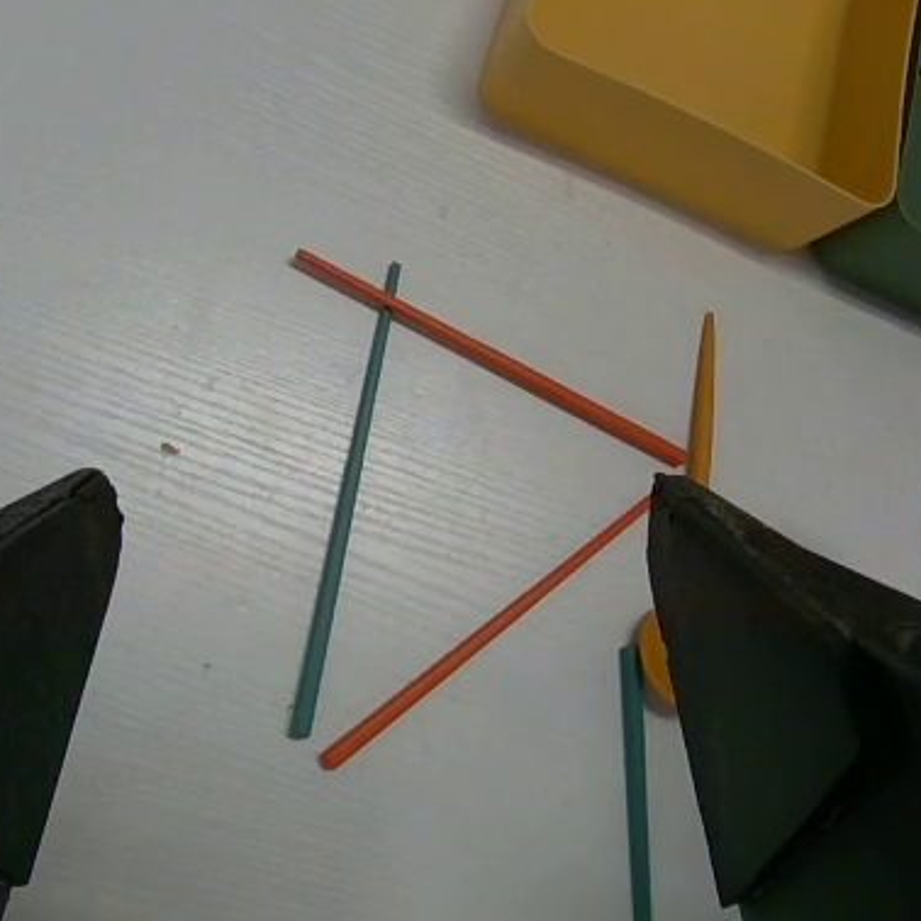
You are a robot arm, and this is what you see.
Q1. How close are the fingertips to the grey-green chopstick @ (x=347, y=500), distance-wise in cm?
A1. Approx. 22.0cm.

